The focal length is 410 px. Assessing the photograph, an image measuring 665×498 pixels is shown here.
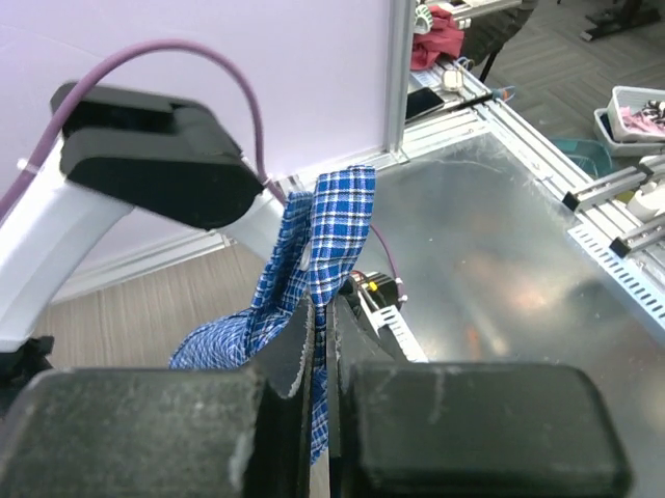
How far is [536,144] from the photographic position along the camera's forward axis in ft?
2.735

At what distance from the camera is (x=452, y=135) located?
2.847 feet

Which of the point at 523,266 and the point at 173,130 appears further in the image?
the point at 523,266

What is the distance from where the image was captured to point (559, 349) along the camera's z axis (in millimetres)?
581

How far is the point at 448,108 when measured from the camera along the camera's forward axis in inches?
36.10

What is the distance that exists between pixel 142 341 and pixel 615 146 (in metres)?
1.963

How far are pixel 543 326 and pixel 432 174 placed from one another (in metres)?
0.350

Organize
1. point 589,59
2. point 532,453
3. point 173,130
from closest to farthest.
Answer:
1. point 532,453
2. point 173,130
3. point 589,59

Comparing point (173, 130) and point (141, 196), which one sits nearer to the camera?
point (141, 196)

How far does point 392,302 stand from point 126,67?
1.666 feet

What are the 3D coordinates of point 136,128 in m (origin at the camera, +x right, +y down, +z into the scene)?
(-0.144, -0.090, 0.297)

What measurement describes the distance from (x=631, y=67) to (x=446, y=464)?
2983mm

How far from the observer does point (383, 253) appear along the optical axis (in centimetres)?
70.1

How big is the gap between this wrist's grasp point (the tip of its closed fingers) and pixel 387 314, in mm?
499

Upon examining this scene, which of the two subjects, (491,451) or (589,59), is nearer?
(491,451)

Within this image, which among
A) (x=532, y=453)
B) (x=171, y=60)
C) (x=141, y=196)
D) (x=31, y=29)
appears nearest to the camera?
(x=532, y=453)

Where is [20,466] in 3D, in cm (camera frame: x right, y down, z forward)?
(-2.3, 1.6, 2.9)

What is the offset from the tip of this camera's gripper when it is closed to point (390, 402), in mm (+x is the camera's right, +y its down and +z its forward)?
(9, -4, -112)

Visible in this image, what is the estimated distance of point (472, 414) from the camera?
32 mm

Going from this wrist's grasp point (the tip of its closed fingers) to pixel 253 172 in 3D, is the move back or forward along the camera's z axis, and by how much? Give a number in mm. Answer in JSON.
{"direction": "forward", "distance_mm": 148}

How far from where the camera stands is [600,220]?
71.3cm

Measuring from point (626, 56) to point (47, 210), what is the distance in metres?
3.005

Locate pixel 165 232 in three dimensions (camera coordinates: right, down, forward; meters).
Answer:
(-0.307, -0.034, 0.744)

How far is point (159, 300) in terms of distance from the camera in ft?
2.203

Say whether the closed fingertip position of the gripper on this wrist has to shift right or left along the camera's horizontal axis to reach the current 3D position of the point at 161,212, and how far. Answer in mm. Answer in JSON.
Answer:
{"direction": "left", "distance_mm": 114}

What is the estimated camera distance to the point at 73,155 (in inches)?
9.19

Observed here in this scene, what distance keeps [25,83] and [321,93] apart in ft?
1.377
